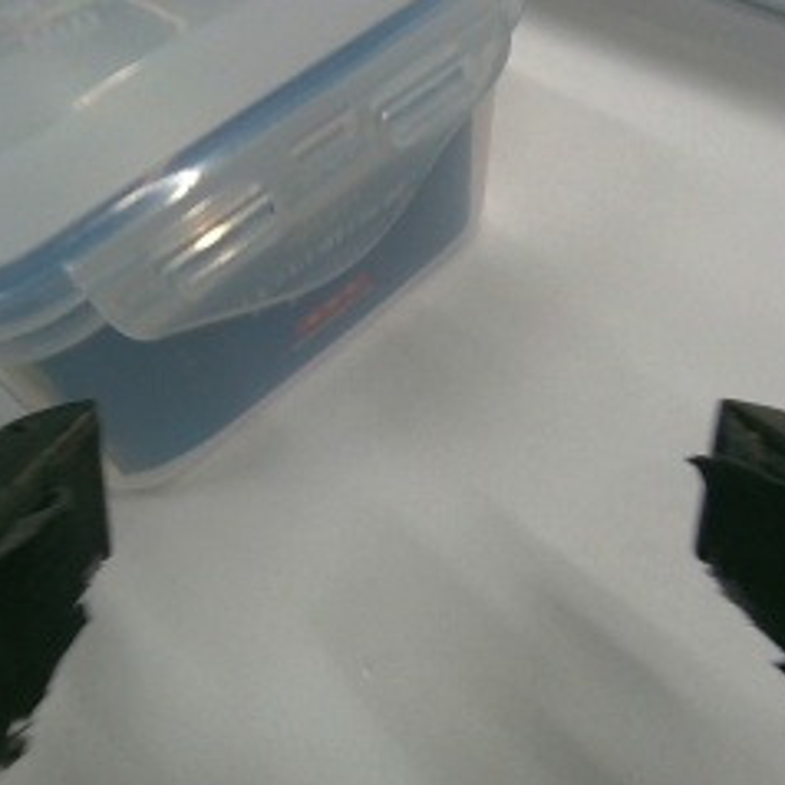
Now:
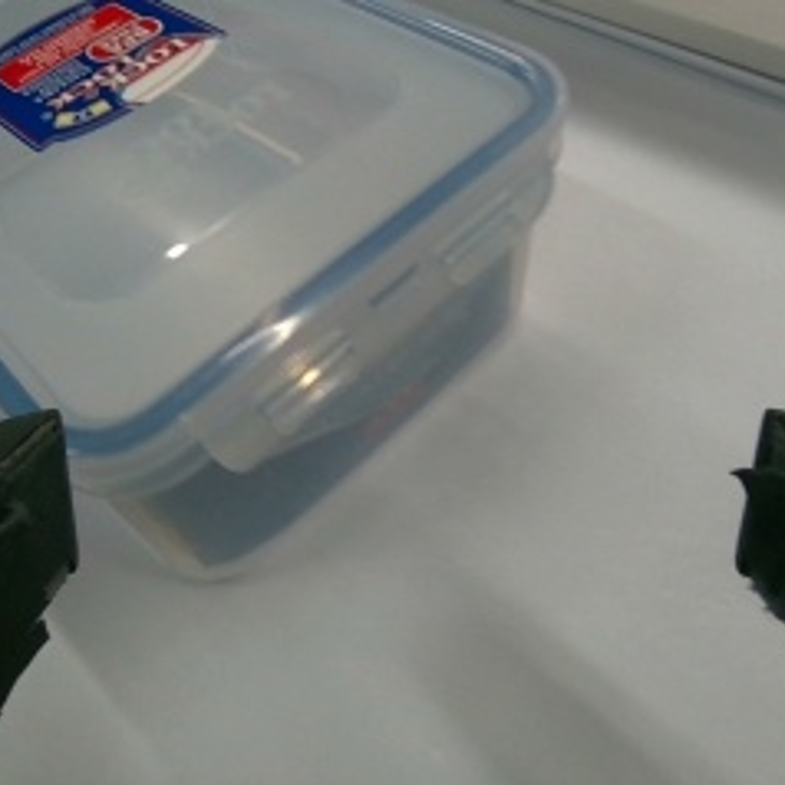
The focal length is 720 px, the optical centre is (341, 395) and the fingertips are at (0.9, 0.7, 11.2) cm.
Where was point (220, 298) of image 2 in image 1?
[121, 146]
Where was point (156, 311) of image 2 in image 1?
[45, 160]
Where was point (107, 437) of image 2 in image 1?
out of view
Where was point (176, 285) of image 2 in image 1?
[71, 132]
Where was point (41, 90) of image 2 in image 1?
out of view
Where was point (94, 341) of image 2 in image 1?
out of view
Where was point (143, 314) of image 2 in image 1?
[30, 164]
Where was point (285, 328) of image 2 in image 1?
[191, 175]
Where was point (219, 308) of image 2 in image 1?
[116, 156]
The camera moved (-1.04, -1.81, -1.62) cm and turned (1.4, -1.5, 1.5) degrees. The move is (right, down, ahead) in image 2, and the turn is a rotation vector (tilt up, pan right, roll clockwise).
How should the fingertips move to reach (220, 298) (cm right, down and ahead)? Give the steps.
Match in image 1: (121, 146)
Lens distortion: small
Without the rotation = (121, 146) rotated by (-1.4, 1.5, -1.5) degrees = (137, 173)
Parallax in y = 173 − 298 = -125 px
Pixels from centre = 173 − 395 = -222 px
Depth = (focal length × move down − pixels from centre × move ahead) ÷ parallax = (720 × (-1.81) − (-222) × (-1.62)) ÷ (-125) = (-1303.2 − 359.64) ÷ (-125) = -1662.84 ÷ (-125) = 13.3 cm
Right of the camera = (x − centre x) × depth ÷ focal length = (220 − 341) × 13.3 ÷ 720 = -2.2 cm
Down from the camera = (y − centre y) × depth ÷ focal length = (298 − 395) × 13.3 ÷ 720 = -1.8 cm
From the fingertips = (right, down, depth) − fingertips = (-2.2, -1.8, 13.3) − (0.9, 0.7, 11.2) = (-3.1, -2.5, 2.1) cm
Is that point where the fingertips would close? no
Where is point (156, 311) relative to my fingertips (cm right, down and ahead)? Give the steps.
Match in image 1: (45, 160)
Lens distortion: small
Without the rotation = (45, 160) rotated by (-1.4, 1.5, -1.5) degrees = (63, 189)
Parallax in y = 189 − 311 = -122 px
Pixels from centre = 189 − 395 = -206 px
Depth = (focal length × move down − pixels from centre × move ahead) ÷ parallax = (720 × (-1.81) − (-206) × (-1.62)) ÷ (-122) = (-1303.2 − 333.72) ÷ (-122) = -1636.92 ÷ (-122) = 13.4 cm
Right of the camera = (x − centre x) × depth ÷ focal length = (156 − 341) × 13.4 ÷ 720 = -3.4 cm
Down from the camera = (y − centre y) × depth ÷ focal length = (311 − 395) × 13.4 ÷ 720 = -1.6 cm
From the fingertips = (right, down, depth) − fingertips = (-3.4, -1.6, 13.4) − (0.9, 0.7, 11.2) = (-4.3, -2.3, 2.2) cm
Is that point where the fingertips would close? no
